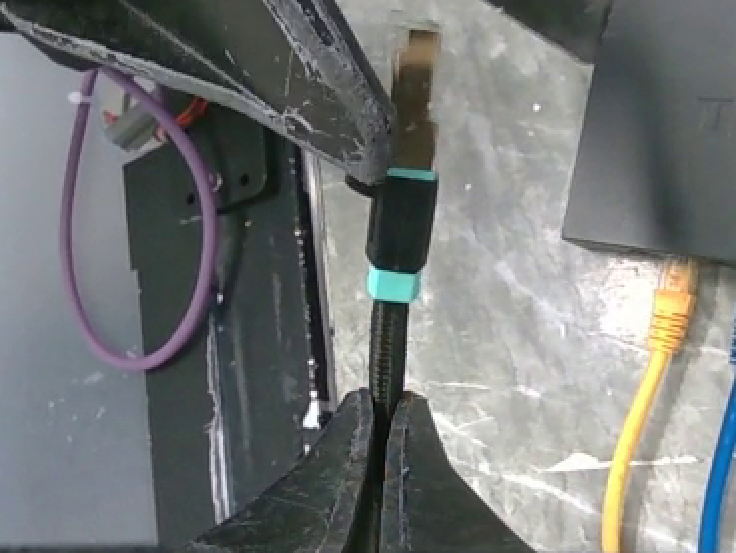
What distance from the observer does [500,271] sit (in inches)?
13.15

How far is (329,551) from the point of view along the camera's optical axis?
0.248 feet

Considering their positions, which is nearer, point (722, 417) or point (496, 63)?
point (722, 417)

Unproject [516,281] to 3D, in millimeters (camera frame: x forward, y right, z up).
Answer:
(329, 63, -2)

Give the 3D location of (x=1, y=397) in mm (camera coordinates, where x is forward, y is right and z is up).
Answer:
(533, -243, -81)

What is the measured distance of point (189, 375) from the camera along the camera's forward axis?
431mm

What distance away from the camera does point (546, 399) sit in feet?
1.035

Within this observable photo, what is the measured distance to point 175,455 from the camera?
0.431 metres

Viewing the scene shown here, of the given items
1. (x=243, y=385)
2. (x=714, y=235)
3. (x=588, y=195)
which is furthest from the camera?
(x=243, y=385)

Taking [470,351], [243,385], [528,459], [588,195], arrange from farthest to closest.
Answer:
[243,385]
[470,351]
[528,459]
[588,195]

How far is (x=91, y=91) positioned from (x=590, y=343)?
356mm

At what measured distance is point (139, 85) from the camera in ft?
1.506

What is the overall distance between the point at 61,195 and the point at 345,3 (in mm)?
226

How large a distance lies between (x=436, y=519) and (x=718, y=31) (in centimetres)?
24.2

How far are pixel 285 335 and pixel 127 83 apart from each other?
0.181 m

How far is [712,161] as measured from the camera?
0.263 meters

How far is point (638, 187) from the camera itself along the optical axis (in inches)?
10.93

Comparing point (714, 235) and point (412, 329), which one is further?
point (412, 329)

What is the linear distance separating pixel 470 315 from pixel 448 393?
36 mm

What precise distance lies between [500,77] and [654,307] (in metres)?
0.127

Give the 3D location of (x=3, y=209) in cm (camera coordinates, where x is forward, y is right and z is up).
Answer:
(55.5, -24.9, 4.5)

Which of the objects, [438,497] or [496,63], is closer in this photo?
[438,497]

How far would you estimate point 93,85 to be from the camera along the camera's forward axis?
1.656 ft
